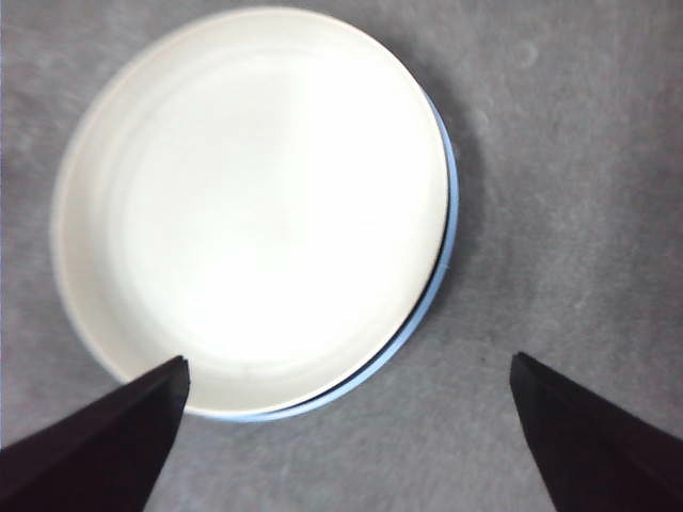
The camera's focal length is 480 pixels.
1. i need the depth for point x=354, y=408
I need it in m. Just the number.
0.232
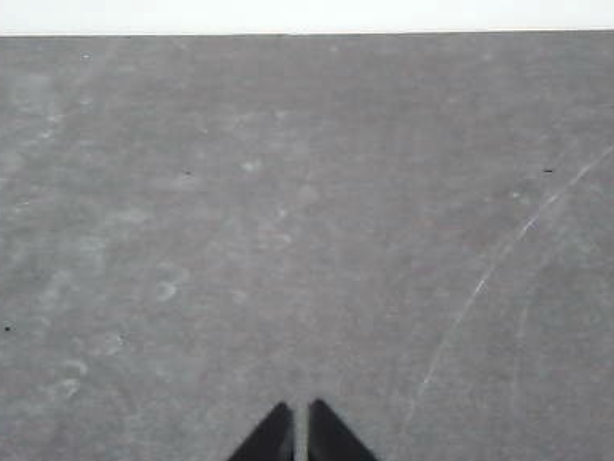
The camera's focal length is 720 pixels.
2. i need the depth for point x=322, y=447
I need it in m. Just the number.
0.102
